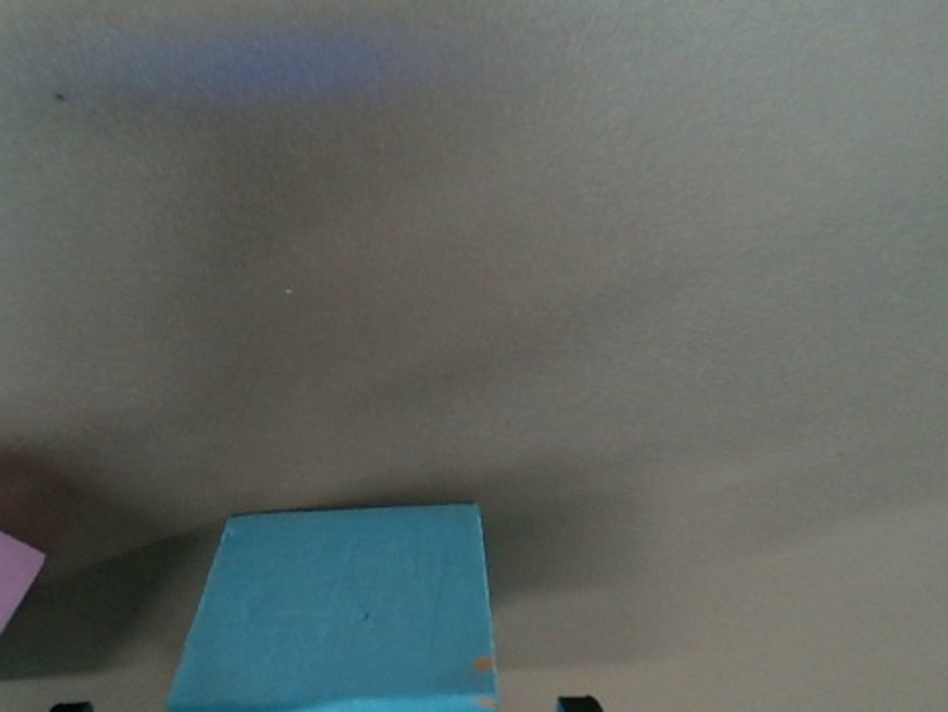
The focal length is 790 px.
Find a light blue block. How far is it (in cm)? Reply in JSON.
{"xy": [332, 698], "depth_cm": 14.0}
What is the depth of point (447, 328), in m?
0.164
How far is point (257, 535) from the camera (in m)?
0.184
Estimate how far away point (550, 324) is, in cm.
16.3
